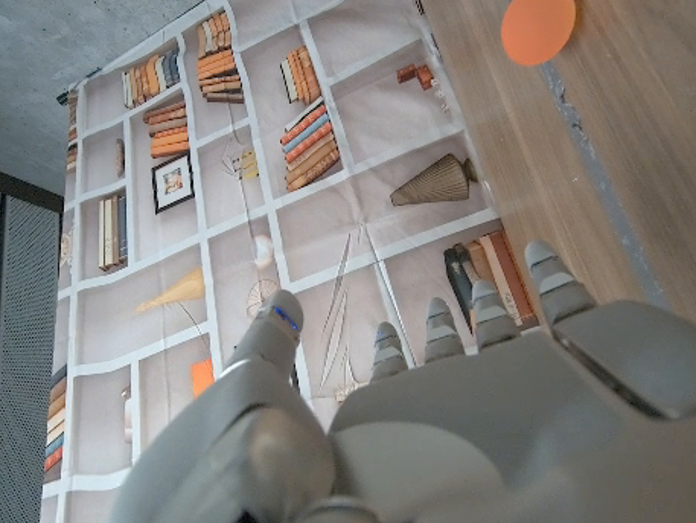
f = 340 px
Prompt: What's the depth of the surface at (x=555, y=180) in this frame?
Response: 287 mm

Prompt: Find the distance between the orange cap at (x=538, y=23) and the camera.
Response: 208 mm

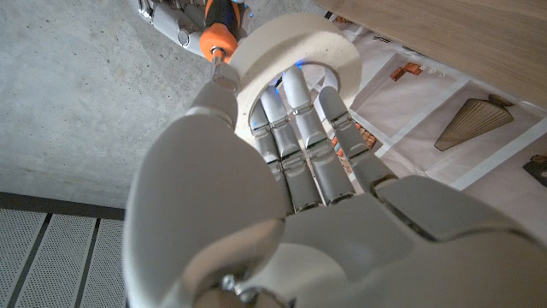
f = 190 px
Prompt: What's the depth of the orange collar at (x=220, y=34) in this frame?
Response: 154 mm

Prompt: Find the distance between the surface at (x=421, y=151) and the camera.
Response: 414 mm

